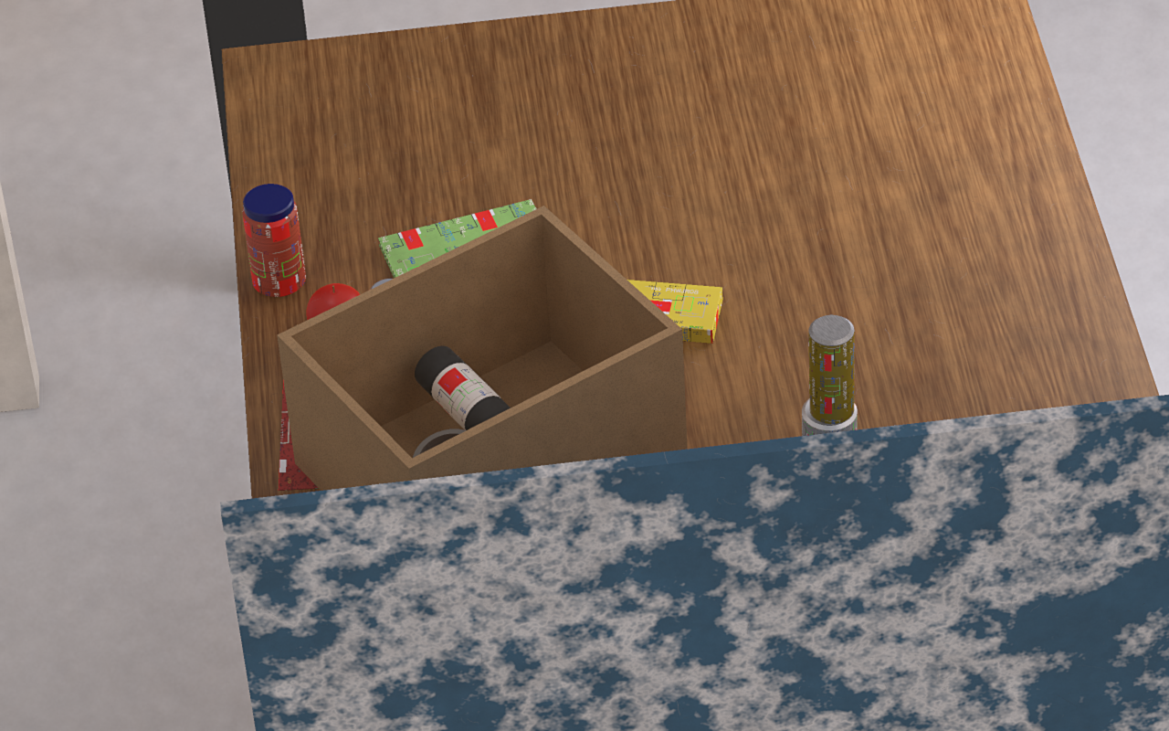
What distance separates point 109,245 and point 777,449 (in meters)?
2.602

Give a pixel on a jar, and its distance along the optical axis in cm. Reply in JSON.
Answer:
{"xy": [273, 240], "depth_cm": 495.3}

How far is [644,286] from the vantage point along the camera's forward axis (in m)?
4.970

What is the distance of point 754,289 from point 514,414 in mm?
594

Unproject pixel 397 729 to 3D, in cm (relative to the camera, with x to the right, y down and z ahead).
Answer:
(-21.9, 42.7, 441.0)

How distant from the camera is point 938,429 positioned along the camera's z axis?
4189 mm

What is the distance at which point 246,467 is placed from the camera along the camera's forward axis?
6.113 m

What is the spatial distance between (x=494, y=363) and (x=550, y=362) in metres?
0.073

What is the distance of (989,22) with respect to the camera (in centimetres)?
539.4

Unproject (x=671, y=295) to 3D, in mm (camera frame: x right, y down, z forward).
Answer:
(115, -92, 4954)

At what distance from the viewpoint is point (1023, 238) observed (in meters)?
5.040

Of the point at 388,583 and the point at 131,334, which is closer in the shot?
the point at 388,583

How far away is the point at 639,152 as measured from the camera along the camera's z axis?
5.216 metres

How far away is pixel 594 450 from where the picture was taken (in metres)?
4.635

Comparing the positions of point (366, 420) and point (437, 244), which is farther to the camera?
point (437, 244)

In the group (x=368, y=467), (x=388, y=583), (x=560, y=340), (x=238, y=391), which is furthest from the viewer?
(x=238, y=391)

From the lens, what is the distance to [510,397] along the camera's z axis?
485.3cm

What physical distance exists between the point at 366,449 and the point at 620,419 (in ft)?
1.059
